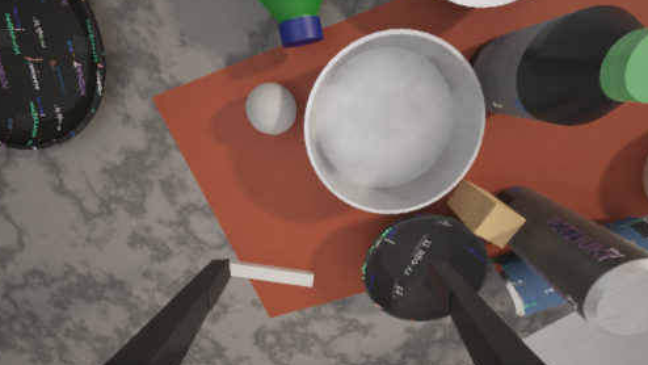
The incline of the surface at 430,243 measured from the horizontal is 0°.
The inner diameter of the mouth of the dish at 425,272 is 4.3 inches.
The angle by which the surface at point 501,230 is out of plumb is 90°.
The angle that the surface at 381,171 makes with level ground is 0°.
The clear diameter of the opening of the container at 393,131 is 4.8 inches.
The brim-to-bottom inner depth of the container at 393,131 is 2.0 inches.
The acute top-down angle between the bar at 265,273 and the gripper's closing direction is 8°.
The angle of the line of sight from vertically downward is 18°.
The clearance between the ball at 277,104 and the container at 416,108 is 0.5 inches.
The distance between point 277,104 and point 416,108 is 4.6 inches.
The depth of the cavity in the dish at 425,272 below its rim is 1.4 inches.
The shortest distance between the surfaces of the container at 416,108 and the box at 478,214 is 1.2 inches.
